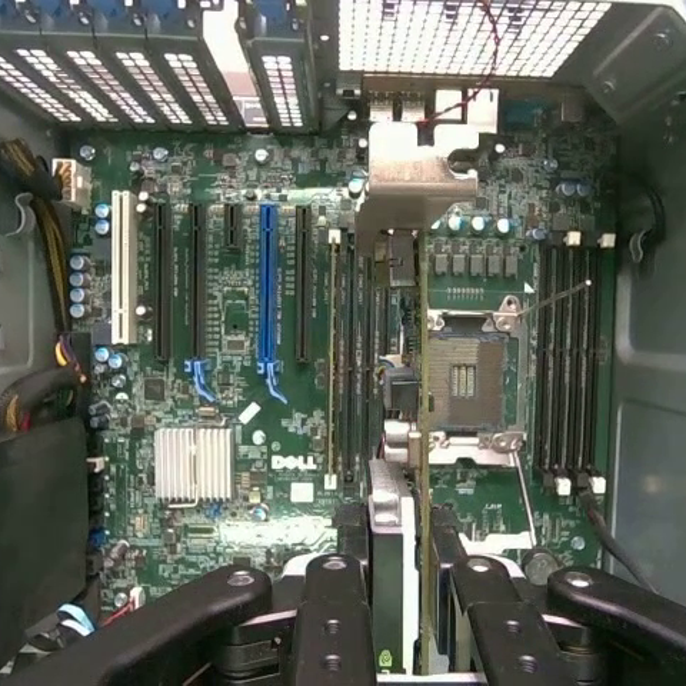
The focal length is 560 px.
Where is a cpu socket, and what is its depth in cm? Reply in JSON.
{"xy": [468, 375], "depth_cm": 33.5}
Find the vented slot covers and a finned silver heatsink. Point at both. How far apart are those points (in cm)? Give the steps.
Vented slot covers: at (123, 73), depth: about 24.9 cm
Finned silver heatsink: at (195, 463), depth: about 32.6 cm
Difference across the image: about 19.0 cm
Depth difference = 32.6 - 24.9 = 7.7 cm
Distance = sqrt(difference across the image^2 + depth difference^2) = sqrt(19.0^2 + 7.7^2) = 20.5 cm
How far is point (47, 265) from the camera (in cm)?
31.1
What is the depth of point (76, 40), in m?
0.220
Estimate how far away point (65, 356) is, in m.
0.296
